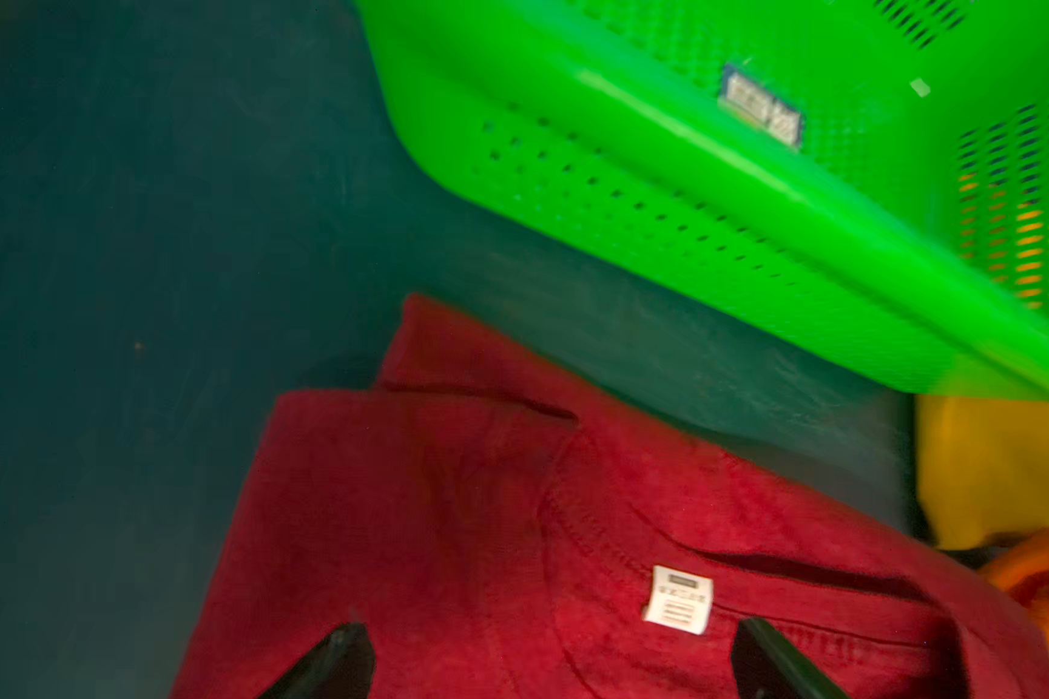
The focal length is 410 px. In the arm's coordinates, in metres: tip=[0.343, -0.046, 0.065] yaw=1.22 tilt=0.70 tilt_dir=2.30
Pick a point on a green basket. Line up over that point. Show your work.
Green basket: at (867, 208)
Going straight down, the gripper lands at: (509, 558)
Offset right in the image ~ 0.070 m
Offset up in the image ~ 0.089 m
Image right, in the arm's axes = (cos(yaw), sin(yaw)) = (cos(1.22), sin(1.22)) = (0.344, 0.939)
Image up, in the arm's axes = (-sin(yaw), cos(yaw)) = (-0.939, 0.344)
Move = offset right * image right + offset up * image up = 0.070 * (0.344, 0.939) + 0.089 * (-0.939, 0.344) = (-0.059, 0.096) m
New position = tip + move = (0.343, -0.046) + (-0.059, 0.096) = (0.284, 0.050) m
Length of the move = sqrt((-0.059)**2 + 0.096**2) = 0.113 m
Lined up before the move (within 0.02 m)? 0.113 >= 0.02, so no
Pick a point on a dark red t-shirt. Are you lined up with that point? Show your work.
Dark red t-shirt: at (466, 506)
Going straight down, the gripper lands at: (509, 558)
Offset right in the image ~ -0.013 m
Offset up in the image ~ 0.016 m
Image right, in the arm's axes = (cos(yaw), sin(yaw)) = (cos(1.22), sin(1.22)) = (0.344, 0.939)
Image up, in the arm's axes = (-sin(yaw), cos(yaw)) = (-0.939, 0.344)
Move = offset right * image right + offset up * image up = -0.013 * (0.344, 0.939) + 0.016 * (-0.939, 0.344) = (-0.019, -0.007) m
New position = tip + move = (0.343, -0.046) + (-0.019, -0.007) = (0.324, -0.053) m
Length of the move = sqrt((-0.019)**2 + (-0.007)**2) = 0.02025 m
Lined up (within 0.02 m)? 0.02025 >= 0.02, so no
